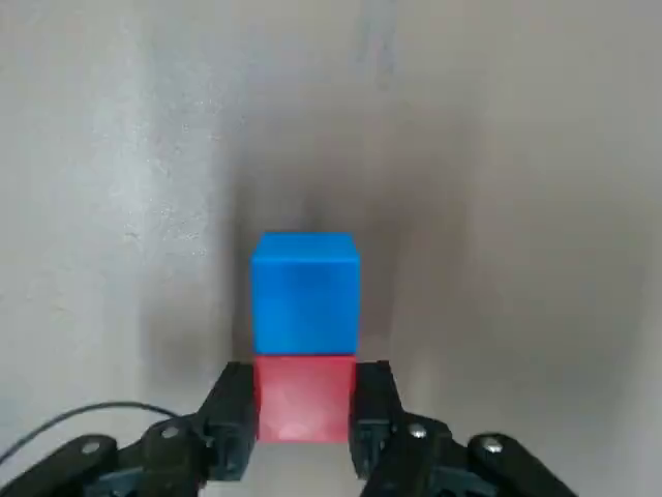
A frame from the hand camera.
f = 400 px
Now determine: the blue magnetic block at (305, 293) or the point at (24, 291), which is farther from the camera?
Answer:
The point at (24, 291).
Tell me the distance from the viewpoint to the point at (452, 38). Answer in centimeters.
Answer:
15.7cm or so.
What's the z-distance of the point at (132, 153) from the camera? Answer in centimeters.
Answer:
Looks like 14.6cm.
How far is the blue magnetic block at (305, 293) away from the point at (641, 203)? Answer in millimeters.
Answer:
roughly 168mm
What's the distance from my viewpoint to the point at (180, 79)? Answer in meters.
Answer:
Looks like 0.144m.
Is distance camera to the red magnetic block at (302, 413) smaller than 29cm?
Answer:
yep
